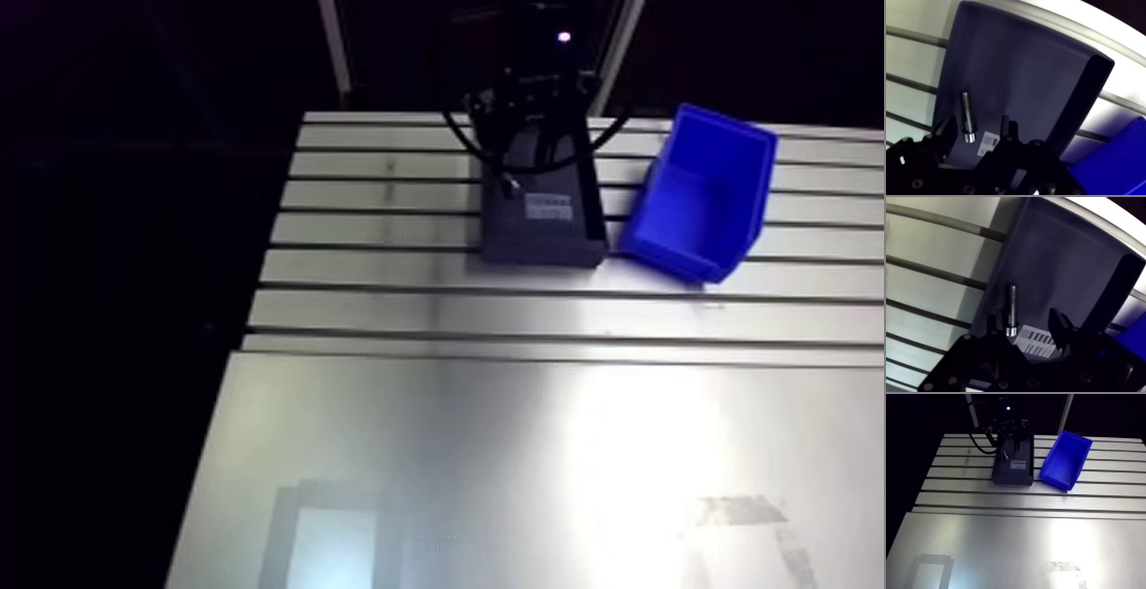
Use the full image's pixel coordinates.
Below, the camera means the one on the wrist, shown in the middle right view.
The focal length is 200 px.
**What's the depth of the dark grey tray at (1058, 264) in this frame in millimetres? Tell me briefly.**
Roughly 177 mm.

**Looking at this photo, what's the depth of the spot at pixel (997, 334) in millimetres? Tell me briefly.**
Close to 131 mm.

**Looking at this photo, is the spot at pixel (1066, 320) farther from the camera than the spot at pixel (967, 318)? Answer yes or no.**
no

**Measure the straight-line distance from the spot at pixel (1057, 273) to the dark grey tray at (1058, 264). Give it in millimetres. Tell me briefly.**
~9 mm

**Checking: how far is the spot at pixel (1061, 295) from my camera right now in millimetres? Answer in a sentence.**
Its depth is about 192 mm.

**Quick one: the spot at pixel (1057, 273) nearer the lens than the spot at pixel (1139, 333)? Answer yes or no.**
yes

